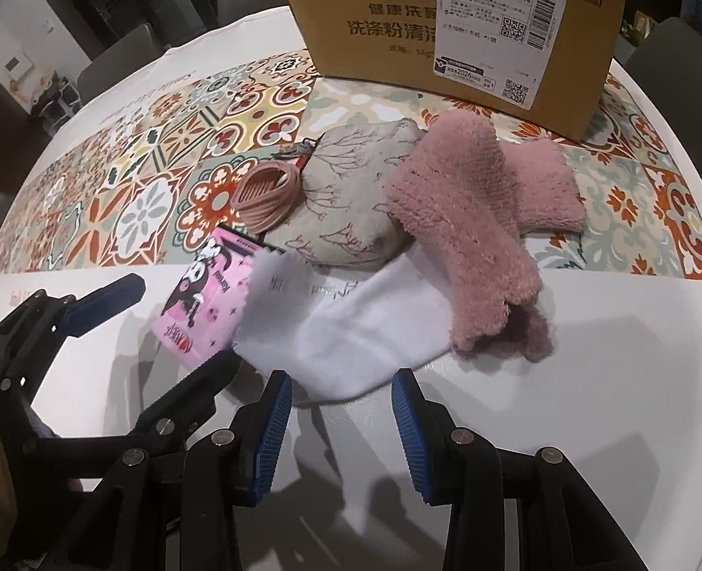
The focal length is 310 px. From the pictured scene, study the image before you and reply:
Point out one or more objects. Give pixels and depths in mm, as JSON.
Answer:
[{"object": "pink fuzzy sock", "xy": [483, 229], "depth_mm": 100}, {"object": "beige printed pouch", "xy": [352, 201], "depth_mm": 144}, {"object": "white sock", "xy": [352, 322], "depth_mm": 136}]

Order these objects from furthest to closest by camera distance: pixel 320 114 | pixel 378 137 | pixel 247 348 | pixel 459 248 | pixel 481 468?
pixel 320 114 > pixel 378 137 > pixel 247 348 > pixel 459 248 > pixel 481 468

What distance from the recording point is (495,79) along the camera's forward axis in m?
0.157

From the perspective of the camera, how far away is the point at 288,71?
259 mm

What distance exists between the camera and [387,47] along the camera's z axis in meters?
0.176

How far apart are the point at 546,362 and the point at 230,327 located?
14.1cm

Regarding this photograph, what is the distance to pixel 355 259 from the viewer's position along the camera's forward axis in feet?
0.448

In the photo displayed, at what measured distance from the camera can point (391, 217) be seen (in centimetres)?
12.7

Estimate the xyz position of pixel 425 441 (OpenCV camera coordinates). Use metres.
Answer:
(0.021, 0.042, 0.076)

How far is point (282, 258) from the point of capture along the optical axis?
0.448 feet

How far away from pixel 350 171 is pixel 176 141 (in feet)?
0.697

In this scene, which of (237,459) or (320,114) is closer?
(237,459)

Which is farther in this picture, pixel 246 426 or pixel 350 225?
pixel 350 225

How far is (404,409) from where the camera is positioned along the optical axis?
0.098m

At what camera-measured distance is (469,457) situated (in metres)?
0.067

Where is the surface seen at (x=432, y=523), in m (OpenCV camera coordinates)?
(0.036, 0.100, 0.101)

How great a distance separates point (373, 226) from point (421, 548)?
142 mm

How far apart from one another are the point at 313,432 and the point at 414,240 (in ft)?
0.318
